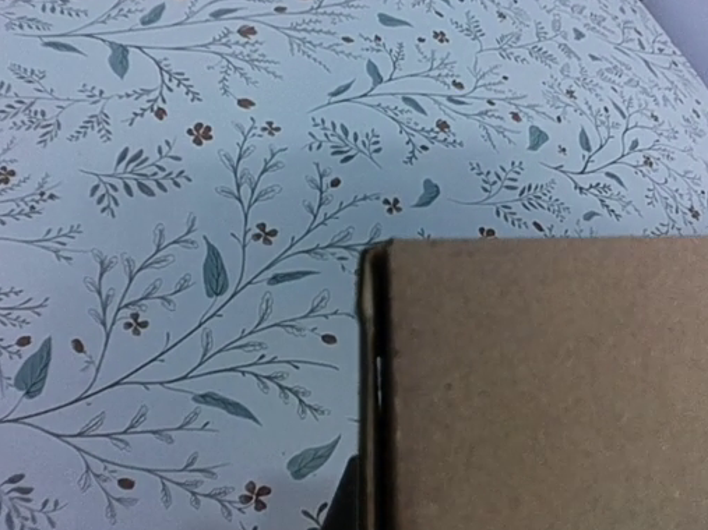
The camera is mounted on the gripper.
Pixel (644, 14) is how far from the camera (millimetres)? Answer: Around 589 mm.
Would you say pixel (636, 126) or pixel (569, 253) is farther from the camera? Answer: Pixel (636, 126).
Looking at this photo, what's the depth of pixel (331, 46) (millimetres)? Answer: Around 340 mm.
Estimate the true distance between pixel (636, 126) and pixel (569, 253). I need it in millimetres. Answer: Around 476 mm.
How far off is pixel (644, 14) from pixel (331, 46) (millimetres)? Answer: Around 590 mm.
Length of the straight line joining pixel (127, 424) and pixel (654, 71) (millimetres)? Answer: Around 672 mm.
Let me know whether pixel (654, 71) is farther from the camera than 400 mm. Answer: Yes.
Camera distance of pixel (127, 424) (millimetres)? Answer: Around 206 mm.
